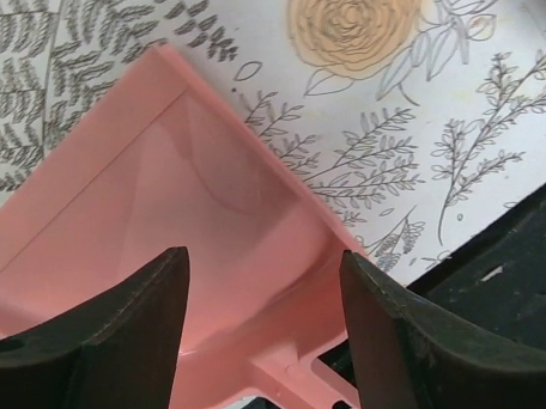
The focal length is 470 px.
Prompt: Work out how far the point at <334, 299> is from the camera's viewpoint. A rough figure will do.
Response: 20 centimeters

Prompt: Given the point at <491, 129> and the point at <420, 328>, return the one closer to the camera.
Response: the point at <420, 328>

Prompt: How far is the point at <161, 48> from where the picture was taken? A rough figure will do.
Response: 14 centimeters

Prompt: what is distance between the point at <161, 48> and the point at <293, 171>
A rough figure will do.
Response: 6 centimeters

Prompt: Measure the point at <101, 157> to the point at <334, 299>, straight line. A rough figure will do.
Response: 11 centimeters

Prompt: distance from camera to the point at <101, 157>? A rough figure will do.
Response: 16 centimeters

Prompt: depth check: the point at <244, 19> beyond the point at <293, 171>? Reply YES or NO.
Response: NO

